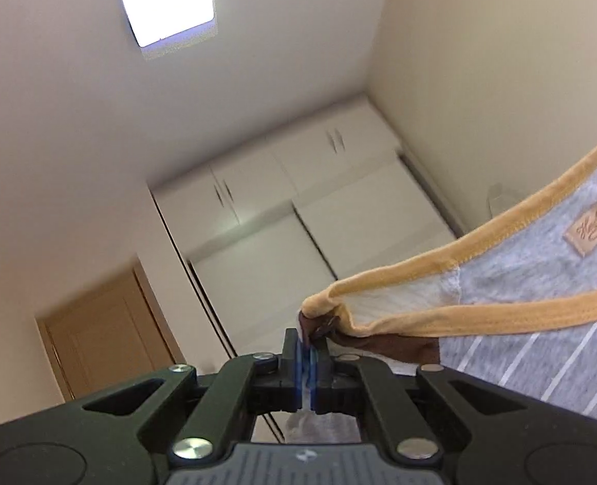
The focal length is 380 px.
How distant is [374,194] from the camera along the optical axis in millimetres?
2706

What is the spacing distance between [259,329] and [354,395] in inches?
90.64

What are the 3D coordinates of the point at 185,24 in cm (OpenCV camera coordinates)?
(-53.5, -101.9, 153.7)

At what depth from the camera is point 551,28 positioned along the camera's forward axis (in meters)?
1.223

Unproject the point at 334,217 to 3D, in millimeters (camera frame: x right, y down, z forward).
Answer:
(246, -174, 2617)

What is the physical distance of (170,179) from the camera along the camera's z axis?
2.585 m

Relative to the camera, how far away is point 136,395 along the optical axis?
0.079 metres

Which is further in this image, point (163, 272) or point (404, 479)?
point (163, 272)

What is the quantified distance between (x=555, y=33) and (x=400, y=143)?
1663 mm

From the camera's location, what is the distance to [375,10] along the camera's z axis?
7.073 feet

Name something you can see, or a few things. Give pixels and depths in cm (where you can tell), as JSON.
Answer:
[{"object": "yellow neckband", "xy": [519, 319]}, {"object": "grey shirt", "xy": [596, 355]}, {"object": "wooden door", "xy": [108, 335], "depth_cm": 216.2}]

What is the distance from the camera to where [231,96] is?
2.236 m

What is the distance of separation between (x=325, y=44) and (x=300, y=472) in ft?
8.389

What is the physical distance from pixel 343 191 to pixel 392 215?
15.23 inches

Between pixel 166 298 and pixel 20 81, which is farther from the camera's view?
pixel 166 298

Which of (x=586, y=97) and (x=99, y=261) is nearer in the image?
(x=586, y=97)

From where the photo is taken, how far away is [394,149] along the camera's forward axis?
9.355ft

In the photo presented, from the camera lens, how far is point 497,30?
151.8 centimetres
